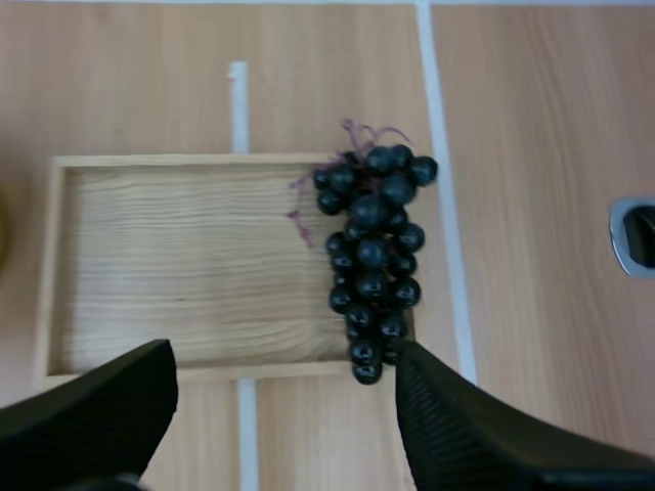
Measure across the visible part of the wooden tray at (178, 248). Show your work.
Real size ~ 15.7 cm
Edge pixels: (186, 156), (193, 380)
Size in pixels = sqrt((193 - 186)**2 + (380 - 156)**2) = 224 px
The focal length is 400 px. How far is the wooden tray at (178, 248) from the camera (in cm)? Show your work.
Distance = focal length * real size / size in pixels = 400 * 15.7 / 224 = 28.0 cm
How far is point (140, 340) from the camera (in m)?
0.278
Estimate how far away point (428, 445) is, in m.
0.087
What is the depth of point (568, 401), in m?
0.299
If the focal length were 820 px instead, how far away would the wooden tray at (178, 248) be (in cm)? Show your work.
Distance = focal length * real size / size in pixels = 820 * 15.7 / 224 = 57.5 cm
